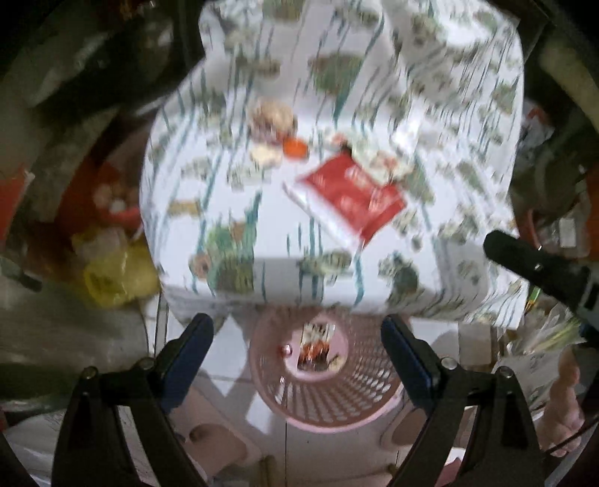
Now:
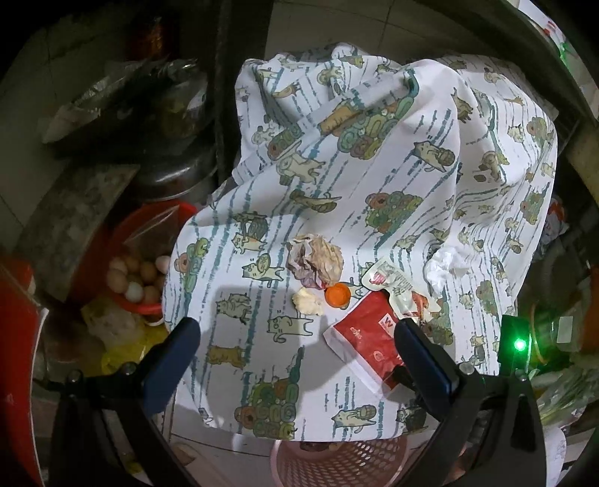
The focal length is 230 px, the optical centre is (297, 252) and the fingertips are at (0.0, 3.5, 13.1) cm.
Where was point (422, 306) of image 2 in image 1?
[392, 166]
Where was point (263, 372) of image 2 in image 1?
[219, 216]
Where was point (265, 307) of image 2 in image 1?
[224, 166]
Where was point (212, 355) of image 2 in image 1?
[173, 210]
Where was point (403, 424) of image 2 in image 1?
[388, 281]
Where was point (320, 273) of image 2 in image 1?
[273, 126]
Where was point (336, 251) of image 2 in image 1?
[286, 107]
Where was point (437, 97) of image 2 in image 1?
out of view
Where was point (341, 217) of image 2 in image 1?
[291, 86]
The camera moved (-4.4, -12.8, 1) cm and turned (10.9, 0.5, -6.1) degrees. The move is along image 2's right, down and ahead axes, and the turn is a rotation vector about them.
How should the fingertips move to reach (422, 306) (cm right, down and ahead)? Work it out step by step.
Match in image 1: (392, 166)
Lens distortion: too large to triangulate
Depth ~ 28.4 cm
Right of the camera ~ 17.7 cm
Down from the camera ~ 7.6 cm
Offset = (right, down, depth) - fingertips = (17.7, 7.6, 28.4) - (0.0, 3.5, 13.1) = (17.7, 4.1, 15.3) cm
Between the fingers? no
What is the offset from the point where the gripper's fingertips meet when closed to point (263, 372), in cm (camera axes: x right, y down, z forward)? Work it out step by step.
Match in image 1: (219, 216)
Lens distortion: too large to triangulate
Depth ~ 21.9 cm
Right of the camera ~ -3.7 cm
Down from the camera ~ 12.8 cm
Offset = (right, down, depth) - fingertips = (-3.7, 12.8, 21.9) - (0.0, 3.5, 13.1) = (-3.7, 9.3, 8.8) cm
Between the fingers? no
